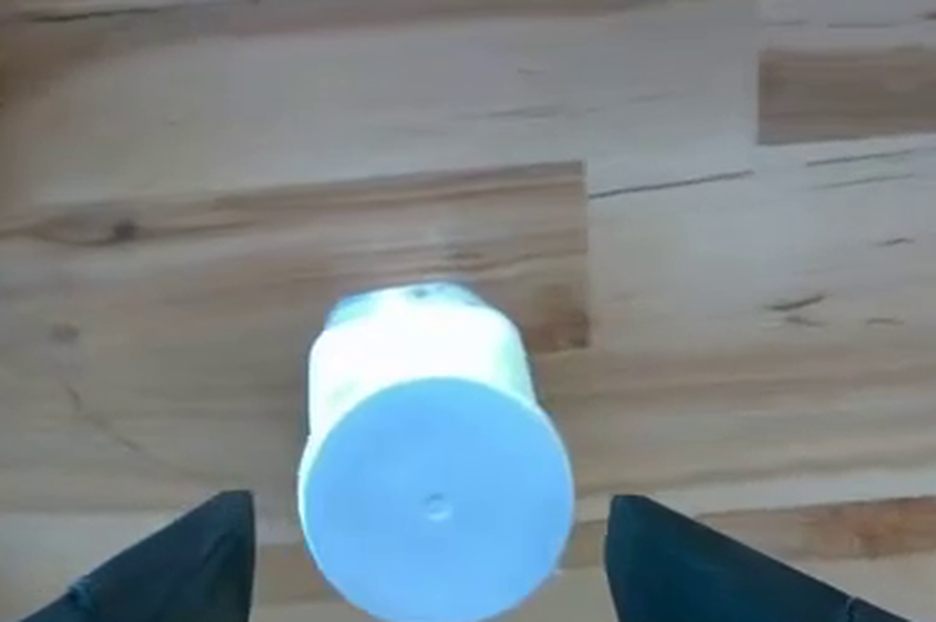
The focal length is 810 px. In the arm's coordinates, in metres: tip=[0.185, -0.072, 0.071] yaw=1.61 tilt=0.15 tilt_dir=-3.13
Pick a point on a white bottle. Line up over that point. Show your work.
White bottle: at (431, 471)
Spot straight below the gripper: (442, 510)
Offset right in the image ≈ -0.002 m
Offset up in the image ≈ 0.005 m
Image right, in the arm's axes = (cos(yaw), sin(yaw)) = (cos(1.61), sin(1.61)) = (-0.039, 0.999)
Image up, in the arm's axes = (-sin(yaw), cos(yaw)) = (-0.999, -0.039)
Move = offset right · image right + offset up · image up = -0.002 · (-0.039, 0.999) + 0.005 · (-0.999, -0.039) = (-0.005, -0.002) m
New position = tip + move = (0.185, -0.072) + (-0.005, -0.002) = (0.180, -0.074) m
Distance to move = √((-0.005)² + (-0.002)²) = 0.005 m
Lined up before the move (within 0.02 m)? 0.005 < 0.02, so yes
